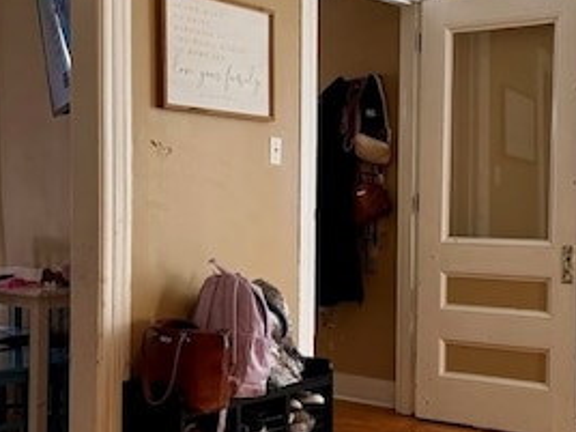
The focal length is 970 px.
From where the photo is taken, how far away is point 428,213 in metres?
4.87

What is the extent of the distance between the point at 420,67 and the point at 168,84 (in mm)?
1786

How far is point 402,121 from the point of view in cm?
508

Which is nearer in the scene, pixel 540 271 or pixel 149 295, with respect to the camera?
pixel 149 295

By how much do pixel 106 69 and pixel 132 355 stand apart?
99 cm

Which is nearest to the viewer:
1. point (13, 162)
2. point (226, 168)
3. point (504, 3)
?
point (226, 168)

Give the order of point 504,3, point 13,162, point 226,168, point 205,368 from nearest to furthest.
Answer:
1. point 205,368
2. point 226,168
3. point 504,3
4. point 13,162

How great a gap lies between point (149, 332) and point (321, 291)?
2107 mm

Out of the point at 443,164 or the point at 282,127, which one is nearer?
the point at 282,127

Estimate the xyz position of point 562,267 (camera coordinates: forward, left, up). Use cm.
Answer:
(437, -126, -24)

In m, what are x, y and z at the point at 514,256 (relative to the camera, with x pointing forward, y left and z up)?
(4.53, -1.07, -0.19)

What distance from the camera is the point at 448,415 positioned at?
15.6 feet

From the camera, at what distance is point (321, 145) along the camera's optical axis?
5.45 metres

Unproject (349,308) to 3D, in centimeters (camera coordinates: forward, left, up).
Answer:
(548, -35, -52)

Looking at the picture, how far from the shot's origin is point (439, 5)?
4.79 m

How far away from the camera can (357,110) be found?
5234mm

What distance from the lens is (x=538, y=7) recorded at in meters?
4.45

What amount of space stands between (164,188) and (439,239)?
1749 mm

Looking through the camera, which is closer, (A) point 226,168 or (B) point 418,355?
(A) point 226,168

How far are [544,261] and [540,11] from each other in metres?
1.15

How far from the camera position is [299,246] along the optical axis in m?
4.13

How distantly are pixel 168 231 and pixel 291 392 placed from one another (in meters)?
0.75

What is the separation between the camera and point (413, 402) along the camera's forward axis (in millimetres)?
5019
